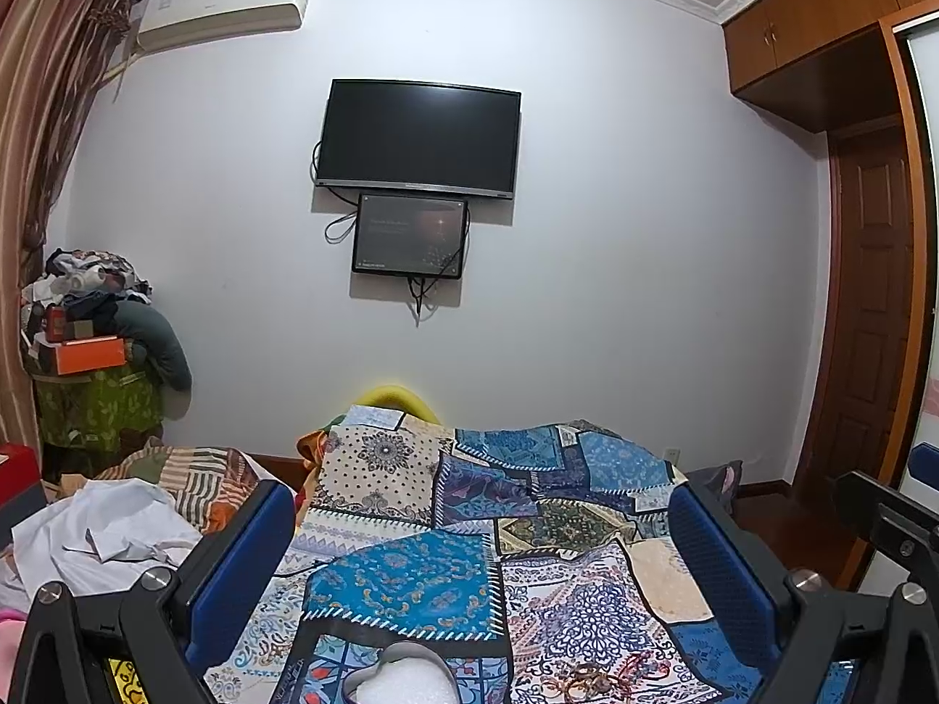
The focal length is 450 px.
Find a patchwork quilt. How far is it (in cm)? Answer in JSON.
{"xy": [408, 573], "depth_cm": 49.9}
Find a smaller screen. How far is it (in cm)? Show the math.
Pixel: (410, 233)
Endpoints: (355, 232), (462, 240)
Size in pixels = sqrt((462 - 355)**2 + (240 - 232)**2) = 107 px
Physical size ~ 39.0 cm
Distance = focal length * physical size / size in pixels = 450 * 39.0 / 107 = 164.0 cm
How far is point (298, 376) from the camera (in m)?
1.647
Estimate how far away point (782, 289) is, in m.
1.853
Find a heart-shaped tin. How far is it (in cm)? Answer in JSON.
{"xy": [402, 690], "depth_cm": 29.8}
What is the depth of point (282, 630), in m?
0.375
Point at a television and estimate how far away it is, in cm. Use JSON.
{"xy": [419, 139], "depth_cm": 149.5}
